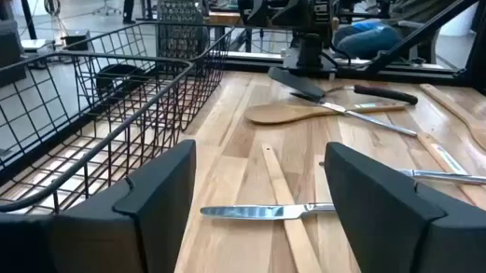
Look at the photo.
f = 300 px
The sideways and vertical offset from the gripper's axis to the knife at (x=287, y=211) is 4.4 centimeters right and 15.2 centimeters down.
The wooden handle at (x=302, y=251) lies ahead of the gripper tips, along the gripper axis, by 11.4 centimeters.
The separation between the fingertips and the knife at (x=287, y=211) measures 22.6 centimeters.
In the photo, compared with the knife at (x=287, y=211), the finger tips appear higher.
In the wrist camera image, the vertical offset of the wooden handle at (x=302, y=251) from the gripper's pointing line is 15.8 centimeters down.
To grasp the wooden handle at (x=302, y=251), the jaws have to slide right.
